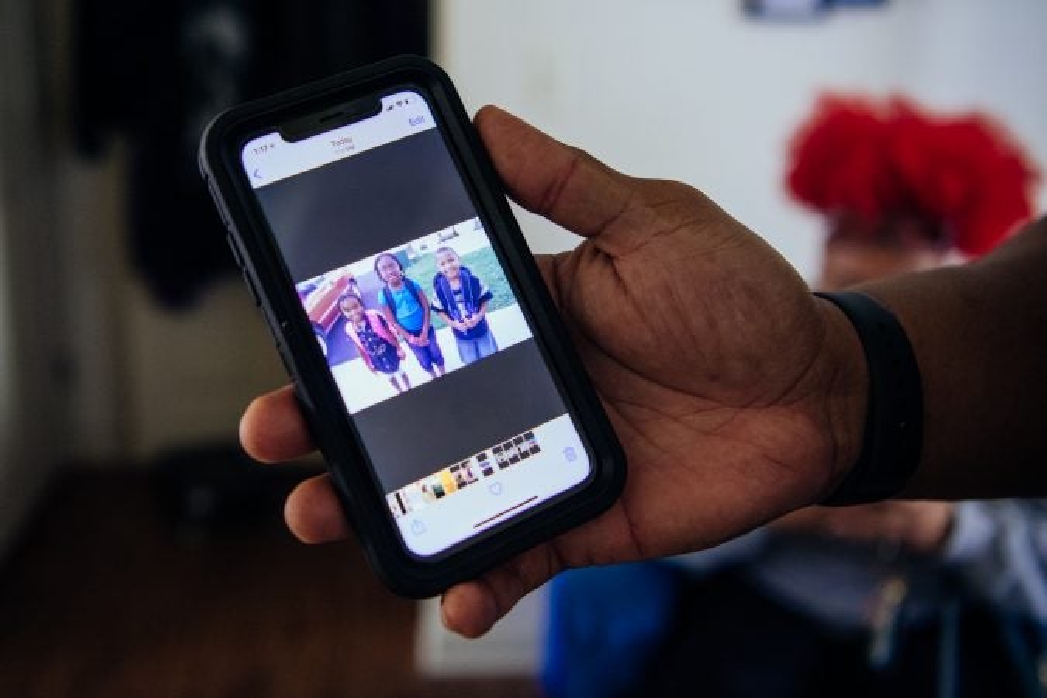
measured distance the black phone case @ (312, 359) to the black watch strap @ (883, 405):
17.8 cm
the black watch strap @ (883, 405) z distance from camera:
47.7 cm
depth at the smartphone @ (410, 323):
46.2 cm
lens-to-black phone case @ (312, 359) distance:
44.8 cm
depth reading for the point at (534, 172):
46.4 cm
